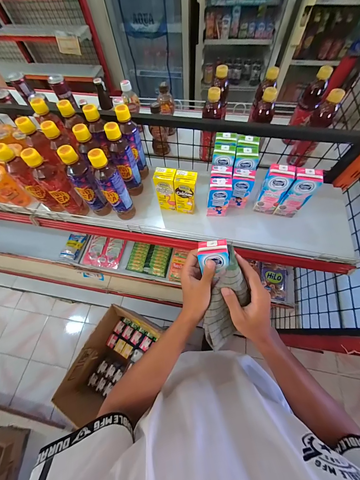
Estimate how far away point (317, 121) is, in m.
0.46
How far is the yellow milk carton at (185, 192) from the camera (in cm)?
48.3
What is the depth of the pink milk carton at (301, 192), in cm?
45.5
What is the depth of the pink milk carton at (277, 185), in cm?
46.0
